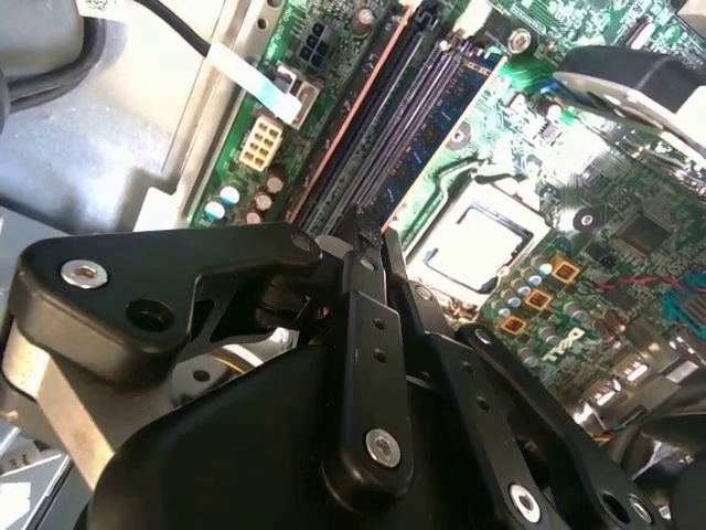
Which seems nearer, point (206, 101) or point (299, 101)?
point (299, 101)

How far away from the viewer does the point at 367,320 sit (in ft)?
0.306

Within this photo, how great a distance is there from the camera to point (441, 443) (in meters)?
0.079

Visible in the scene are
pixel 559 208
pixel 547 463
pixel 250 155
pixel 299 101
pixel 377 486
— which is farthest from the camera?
pixel 559 208

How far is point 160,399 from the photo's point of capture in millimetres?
69

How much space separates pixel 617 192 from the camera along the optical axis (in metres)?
0.192

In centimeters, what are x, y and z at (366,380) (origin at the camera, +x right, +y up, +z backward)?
(0.3, -2.0, -7.6)

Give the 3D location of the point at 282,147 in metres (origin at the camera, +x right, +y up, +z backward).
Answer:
(-0.027, 0.046, -0.170)

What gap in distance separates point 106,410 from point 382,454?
0.133 feet

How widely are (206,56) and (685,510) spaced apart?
245mm

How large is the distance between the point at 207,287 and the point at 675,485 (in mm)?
199

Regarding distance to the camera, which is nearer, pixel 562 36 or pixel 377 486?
pixel 377 486

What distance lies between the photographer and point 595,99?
137 mm

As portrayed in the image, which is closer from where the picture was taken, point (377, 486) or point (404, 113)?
point (377, 486)

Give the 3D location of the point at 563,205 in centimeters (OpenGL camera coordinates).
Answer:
(9.5, 2.6, -19.4)

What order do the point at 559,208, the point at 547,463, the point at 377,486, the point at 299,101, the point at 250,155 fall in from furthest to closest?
the point at 559,208, the point at 250,155, the point at 299,101, the point at 547,463, the point at 377,486

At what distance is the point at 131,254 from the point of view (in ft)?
0.257

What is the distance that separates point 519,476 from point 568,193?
0.154 metres

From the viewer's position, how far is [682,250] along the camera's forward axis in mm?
208

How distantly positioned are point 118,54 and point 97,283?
14.7 cm

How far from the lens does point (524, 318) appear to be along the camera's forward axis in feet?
0.726

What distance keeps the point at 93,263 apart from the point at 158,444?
0.110 ft

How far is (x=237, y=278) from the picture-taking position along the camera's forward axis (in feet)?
0.303
